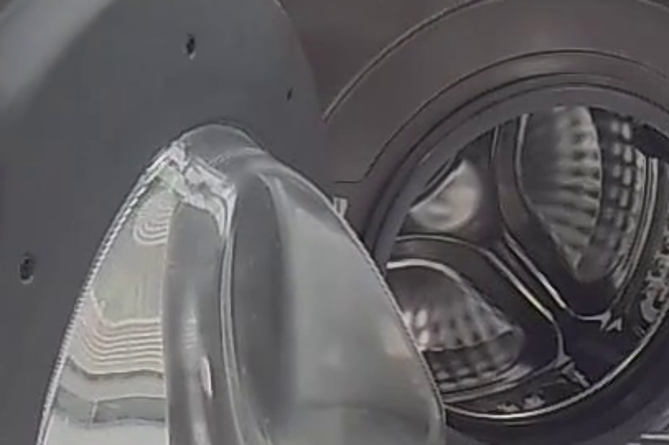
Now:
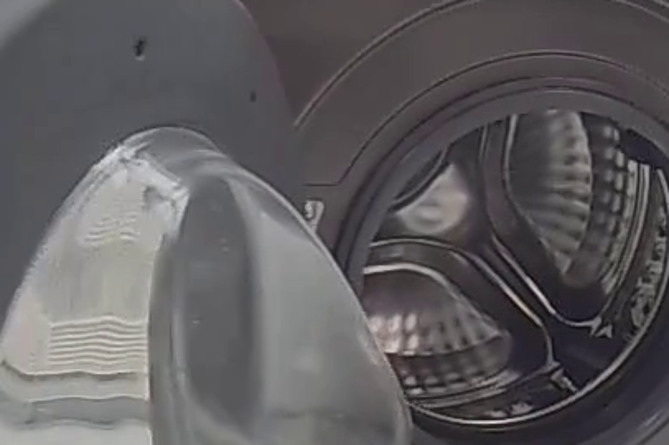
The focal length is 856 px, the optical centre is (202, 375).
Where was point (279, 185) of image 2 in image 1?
[317, 182]
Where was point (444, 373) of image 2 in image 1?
[455, 368]
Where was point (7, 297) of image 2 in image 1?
[74, 295]
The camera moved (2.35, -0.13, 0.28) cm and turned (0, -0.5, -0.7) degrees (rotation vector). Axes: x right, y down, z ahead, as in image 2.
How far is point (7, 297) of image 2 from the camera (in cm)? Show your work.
Match in image 1: (74, 295)
Lens distortion: small
Without the rotation = (74, 295) rotated by (0, 0.5, 0.7) degrees = (83, 294)
Parallax in x = 83 − 7 = 76 px
Pixels from centre = 83 − 202 = -119 px
Depth = (focal length × move right − pixels from centre × move ahead) ÷ parallax = (856 × 2.35 − (-119) × 0.28) ÷ 76 = (2011.6 − (-33.32)) ÷ 76 = 2044.92 ÷ 76 = 26.9 cm
